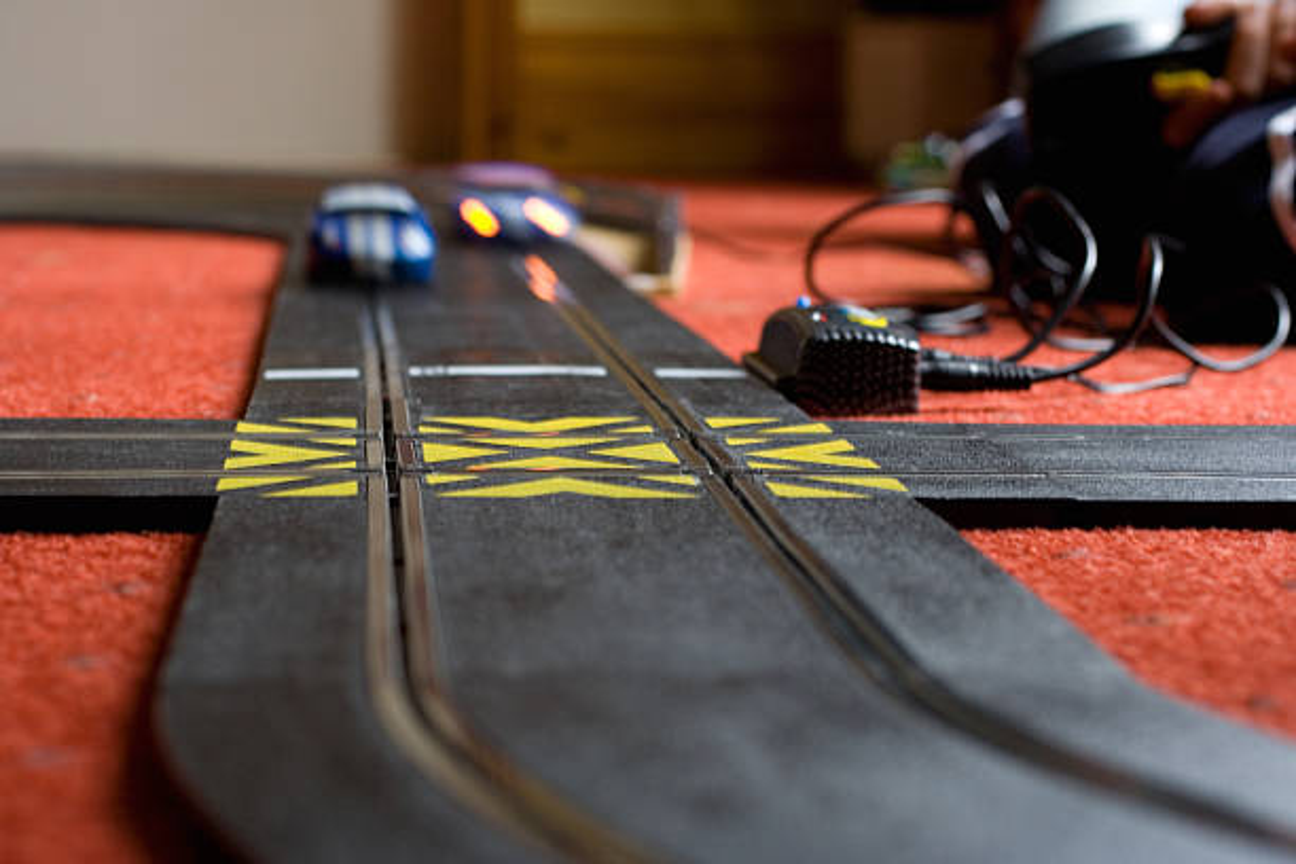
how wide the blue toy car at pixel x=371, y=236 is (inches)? Around 2.3 inches
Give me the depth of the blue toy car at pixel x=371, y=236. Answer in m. Around 0.988 metres
